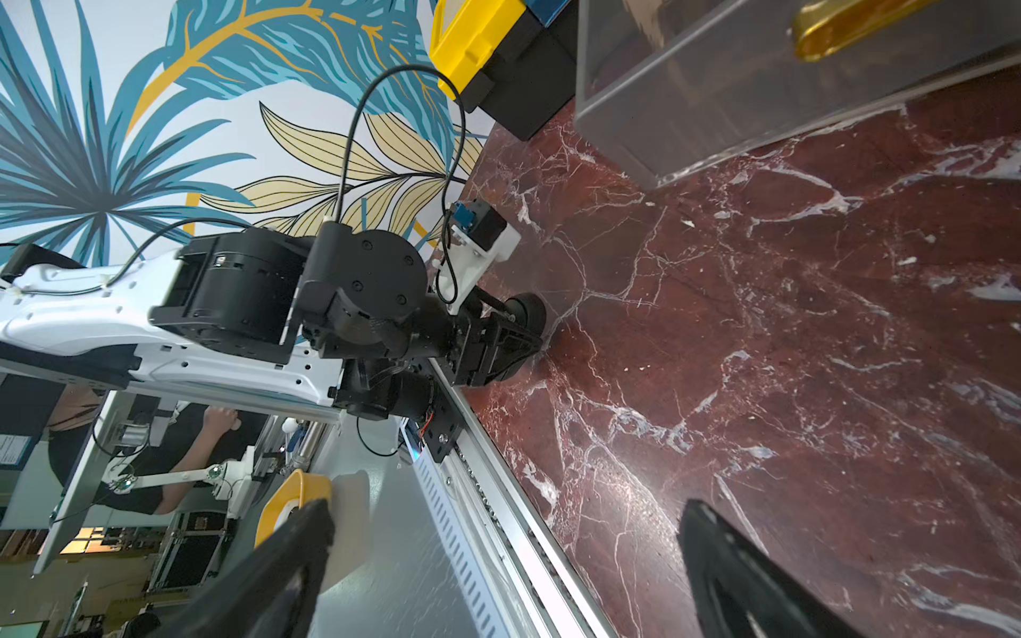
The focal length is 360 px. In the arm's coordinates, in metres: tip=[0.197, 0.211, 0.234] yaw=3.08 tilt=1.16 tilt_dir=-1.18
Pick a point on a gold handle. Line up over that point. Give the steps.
Gold handle: at (831, 23)
Spot straight below the gripper: (748, 525)
Error right in the image ≈ 0.104 m
Error up in the image ≈ 0.113 m
Image right, in the arm's axes = (cos(yaw), sin(yaw)) = (cos(3.08), sin(3.08)) = (-0.998, 0.062)
Image up, in the arm's axes = (-sin(yaw), cos(yaw)) = (-0.062, -0.998)
Move = error right × image right + error up × image up = 0.104 × (-0.998, 0.062) + 0.113 × (-0.062, -0.998) = (-0.111, -0.106) m
Target = tip + move = (0.197, 0.211) + (-0.111, -0.106) = (0.086, 0.105) m
Length of the move = √((-0.111)² + (-0.106)²) = 0.153 m
Lined up before moving (within 0.02 m)? 0.153 ≥ 0.02, so no
